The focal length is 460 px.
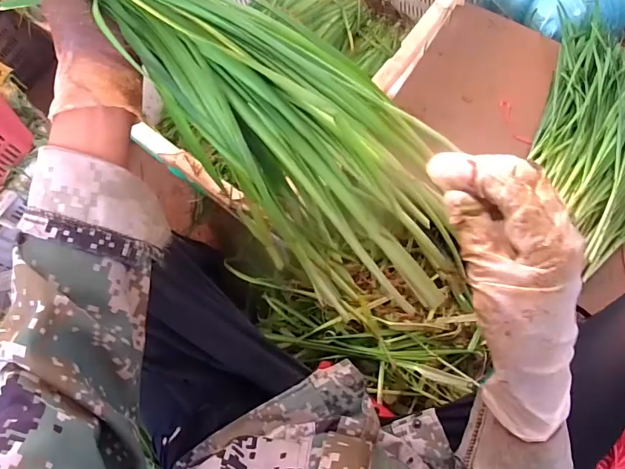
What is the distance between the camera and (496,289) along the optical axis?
0.236 m

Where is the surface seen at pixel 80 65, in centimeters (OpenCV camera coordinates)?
(-15.3, -11.9, 26.9)

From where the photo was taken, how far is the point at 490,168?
0.242 meters

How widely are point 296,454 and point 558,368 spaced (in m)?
0.202

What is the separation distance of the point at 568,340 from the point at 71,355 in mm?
310

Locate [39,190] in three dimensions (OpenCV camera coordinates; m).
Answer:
(-0.186, -0.031, 0.273)

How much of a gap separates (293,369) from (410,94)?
1.508 feet

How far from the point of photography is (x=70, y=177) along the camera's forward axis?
277 millimetres

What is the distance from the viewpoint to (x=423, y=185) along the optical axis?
12.05 inches

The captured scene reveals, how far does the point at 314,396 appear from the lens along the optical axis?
0.448m

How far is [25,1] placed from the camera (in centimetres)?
27.9

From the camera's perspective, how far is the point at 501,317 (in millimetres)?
236

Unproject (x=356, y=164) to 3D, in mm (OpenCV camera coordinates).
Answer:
(30, -45, 297)

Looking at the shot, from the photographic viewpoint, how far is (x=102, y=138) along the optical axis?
0.287 meters

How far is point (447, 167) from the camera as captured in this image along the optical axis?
0.845ft
